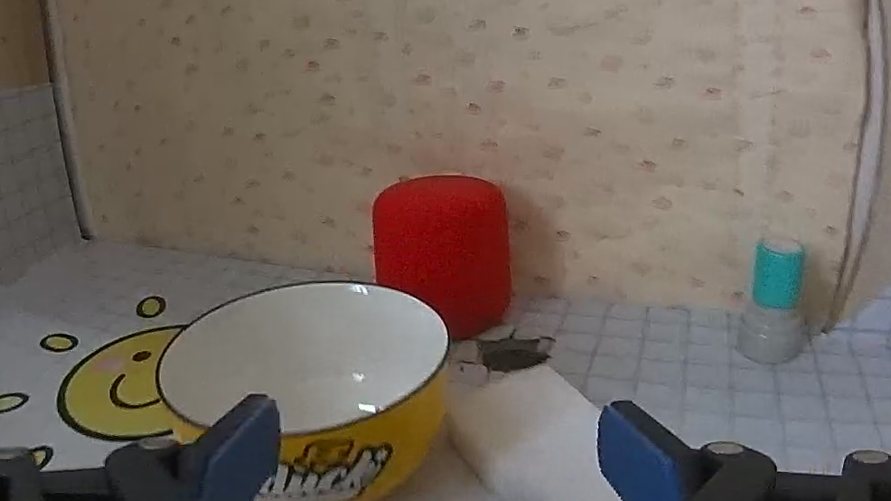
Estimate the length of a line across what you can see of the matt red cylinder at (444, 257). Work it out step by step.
Actual size ≈ 7.8 cm
Edges: (373, 260), (512, 256)
Size in the image = √((512 - 373)² + (260 - 256)²) = 139 px
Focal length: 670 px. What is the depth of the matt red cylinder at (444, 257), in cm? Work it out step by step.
Distance from the camera = focal length · actual size / size in the image = 670 · 7.8 / 139 = 37.6 cm
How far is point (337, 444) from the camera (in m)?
0.21
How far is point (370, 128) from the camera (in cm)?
42.3
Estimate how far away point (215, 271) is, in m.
0.48
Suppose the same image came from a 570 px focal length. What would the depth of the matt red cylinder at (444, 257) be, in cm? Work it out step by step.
Distance from the camera = focal length · actual size / size in the image = 570 · 7.8 / 139 = 32.0 cm
